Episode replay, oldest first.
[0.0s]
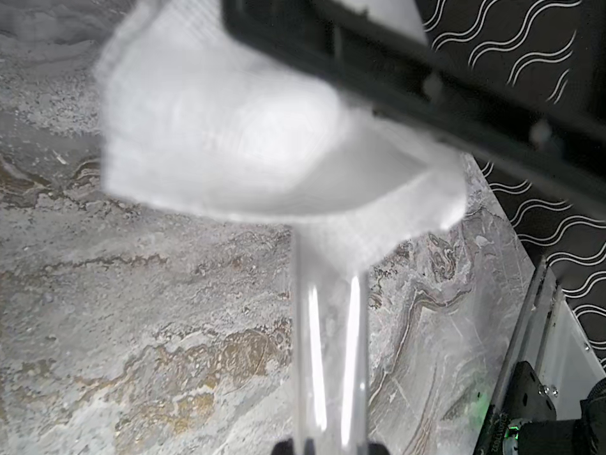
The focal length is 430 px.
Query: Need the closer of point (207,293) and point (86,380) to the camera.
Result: Point (86,380)
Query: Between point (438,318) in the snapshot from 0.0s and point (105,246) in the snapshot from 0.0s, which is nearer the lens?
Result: Point (105,246) in the snapshot from 0.0s
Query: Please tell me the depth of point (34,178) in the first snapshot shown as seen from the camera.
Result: 8.4 inches
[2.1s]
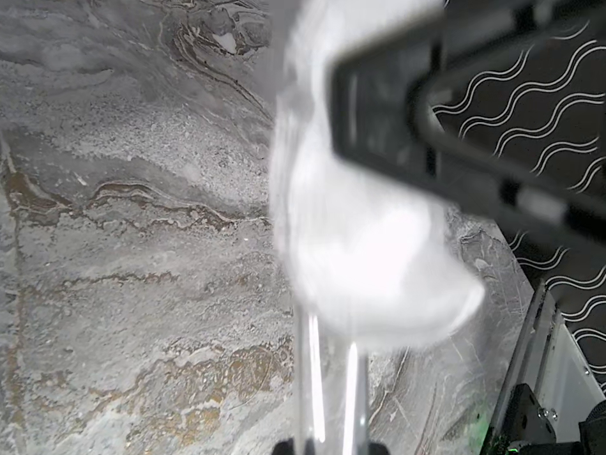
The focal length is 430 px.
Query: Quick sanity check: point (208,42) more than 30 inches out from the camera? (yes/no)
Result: No
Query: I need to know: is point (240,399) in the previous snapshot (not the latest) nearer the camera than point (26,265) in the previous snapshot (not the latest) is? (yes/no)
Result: No
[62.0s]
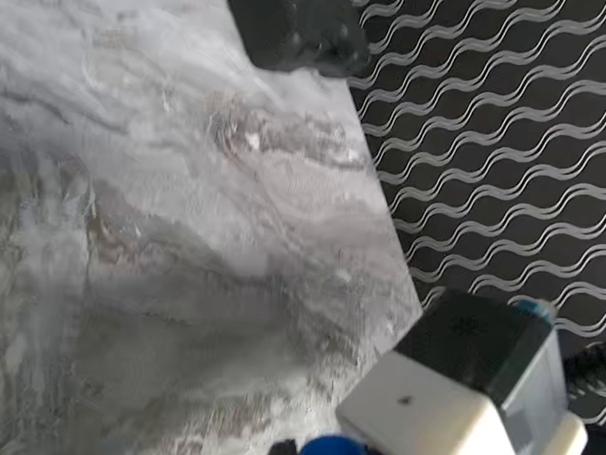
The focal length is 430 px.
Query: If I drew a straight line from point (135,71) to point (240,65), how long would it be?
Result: 5.5 inches
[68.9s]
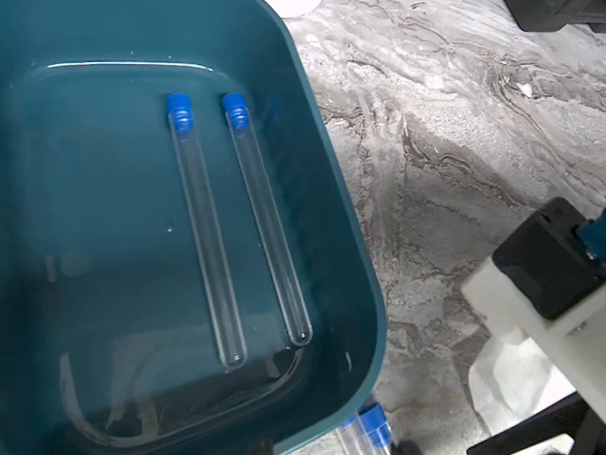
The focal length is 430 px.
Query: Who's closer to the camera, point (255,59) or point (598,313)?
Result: Point (598,313)
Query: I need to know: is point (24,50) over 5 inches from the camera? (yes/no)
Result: Yes
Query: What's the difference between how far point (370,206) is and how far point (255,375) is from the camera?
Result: 3.1 inches
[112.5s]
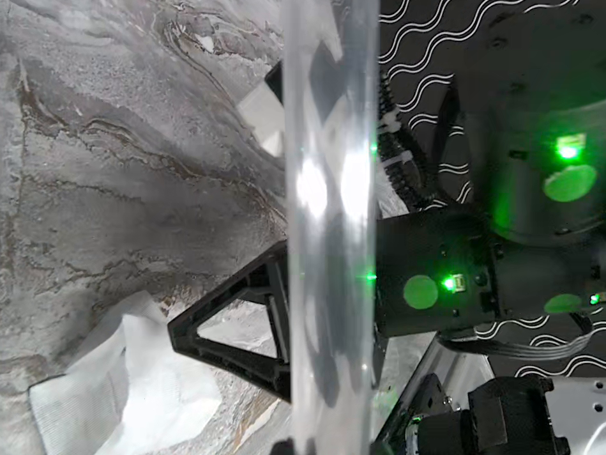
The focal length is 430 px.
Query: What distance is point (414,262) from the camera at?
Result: 7.1 inches
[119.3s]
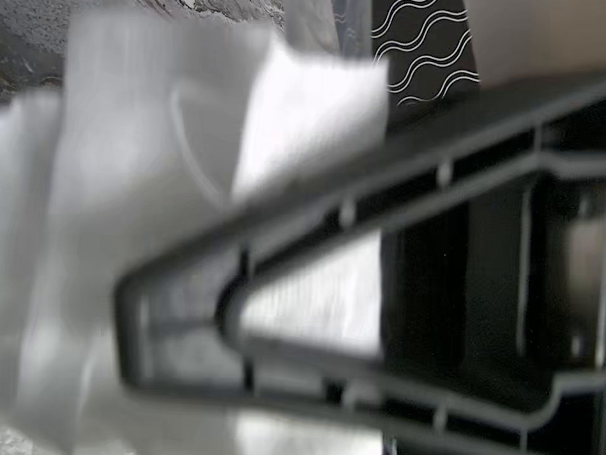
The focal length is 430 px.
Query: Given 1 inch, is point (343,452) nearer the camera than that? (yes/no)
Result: No
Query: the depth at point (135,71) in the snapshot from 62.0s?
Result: 13.4 inches
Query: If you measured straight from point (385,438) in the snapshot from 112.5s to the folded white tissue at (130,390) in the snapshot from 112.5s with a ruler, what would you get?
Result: 11.1 inches
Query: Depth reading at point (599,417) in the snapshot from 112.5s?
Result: 12.9 inches
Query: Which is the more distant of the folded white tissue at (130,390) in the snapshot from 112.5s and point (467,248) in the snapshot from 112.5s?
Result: The folded white tissue at (130,390) in the snapshot from 112.5s
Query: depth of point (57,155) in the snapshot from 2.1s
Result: 9.2 inches
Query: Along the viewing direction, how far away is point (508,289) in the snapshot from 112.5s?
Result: 6.6 inches
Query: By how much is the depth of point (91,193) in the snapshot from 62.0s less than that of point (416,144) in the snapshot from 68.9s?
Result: 3.2 inches
